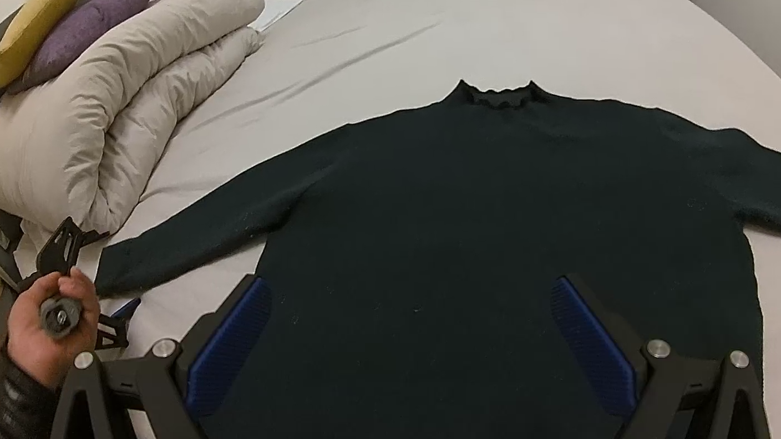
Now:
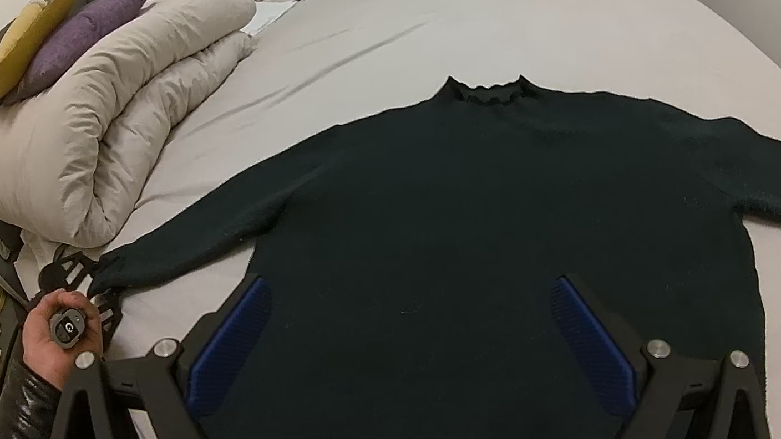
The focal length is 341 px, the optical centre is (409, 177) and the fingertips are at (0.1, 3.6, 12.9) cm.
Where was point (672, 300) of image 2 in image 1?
[672, 302]
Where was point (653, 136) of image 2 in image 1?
[658, 144]
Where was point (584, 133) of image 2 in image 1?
[592, 139]
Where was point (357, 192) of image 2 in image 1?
[368, 191]
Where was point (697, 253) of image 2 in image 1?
[697, 257]
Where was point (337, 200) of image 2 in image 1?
[349, 199]
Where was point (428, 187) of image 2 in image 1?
[440, 187]
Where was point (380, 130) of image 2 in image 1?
[390, 130]
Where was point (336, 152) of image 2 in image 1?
[343, 151]
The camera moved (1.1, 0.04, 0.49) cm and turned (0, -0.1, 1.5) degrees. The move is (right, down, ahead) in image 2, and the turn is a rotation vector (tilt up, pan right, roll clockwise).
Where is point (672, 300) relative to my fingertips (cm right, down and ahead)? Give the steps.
In image 1: (672, 302)
Lens distortion: too large to triangulate
Estimated depth ≈ 16.4 cm
Right of the camera ≈ 17.3 cm
Down from the camera ≈ 8.1 cm
Offset = (right, down, depth) − fingertips = (17.3, 8.1, 16.4) − (0.1, 3.6, 12.9) = (17.2, 4.5, 3.5) cm
Between the fingers? no
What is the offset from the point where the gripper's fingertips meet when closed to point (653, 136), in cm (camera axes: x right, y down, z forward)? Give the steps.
In image 1: (658, 144)
Lens distortion: too large to triangulate
Estimated depth ≈ 25.6 cm
Right of the camera ≈ 22.7 cm
Down from the camera ≈ -3.8 cm
Offset = (right, down, depth) − fingertips = (22.7, -3.8, 25.6) − (0.1, 3.6, 12.9) = (22.6, -7.4, 12.7) cm
Between the fingers? no
